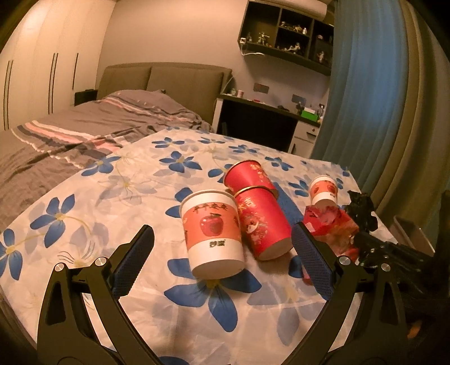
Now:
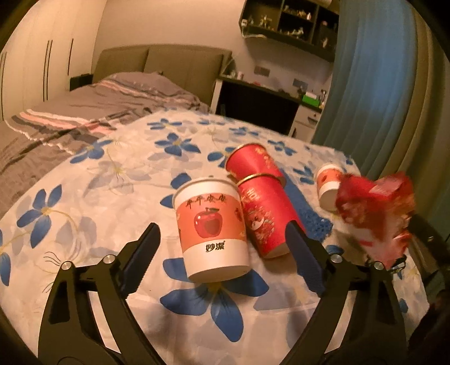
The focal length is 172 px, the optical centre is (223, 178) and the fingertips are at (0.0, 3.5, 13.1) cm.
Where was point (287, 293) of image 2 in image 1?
[278, 291]
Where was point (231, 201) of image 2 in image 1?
[230, 209]
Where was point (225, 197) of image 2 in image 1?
[226, 206]
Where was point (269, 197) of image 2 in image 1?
[263, 205]
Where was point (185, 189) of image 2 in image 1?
[190, 199]
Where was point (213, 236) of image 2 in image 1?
[216, 235]
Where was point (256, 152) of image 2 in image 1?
[250, 168]
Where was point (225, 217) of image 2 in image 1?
[225, 221]
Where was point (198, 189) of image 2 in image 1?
[203, 198]
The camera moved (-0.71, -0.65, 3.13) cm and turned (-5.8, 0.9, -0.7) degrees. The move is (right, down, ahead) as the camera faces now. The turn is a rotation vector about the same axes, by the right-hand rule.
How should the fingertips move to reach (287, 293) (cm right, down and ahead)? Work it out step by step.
Same point in image 1: (278, 291)
Lens distortion: too large to triangulate
Depth ≈ 14.2 cm
Right of the camera ≈ 6.7 cm
Down from the camera ≈ 12.1 cm
From the fingertips = (right, down, depth) - fingertips = (6.7, 12.1, 14.2) - (0.0, 3.5, 13.1) = (6.7, 8.6, 1.1) cm
Between the fingers? no
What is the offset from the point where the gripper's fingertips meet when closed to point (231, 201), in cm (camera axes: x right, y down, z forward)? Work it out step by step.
Same point in image 1: (230, 209)
Lens distortion: too large to triangulate
Depth ≈ 15.0 cm
Right of the camera = (x - centre x) · depth / focal length = (231 - 223) · 15.0 / 172 = 0.7 cm
Down from the camera = (y - centre y) · depth / focal length = (201 - 178) · 15.0 / 172 = 2.0 cm
From the fingertips = (right, down, depth) - fingertips = (0.7, 2.0, 15.0) - (0.0, 3.5, 13.1) = (0.7, -1.5, 1.9) cm
Between the fingers? no
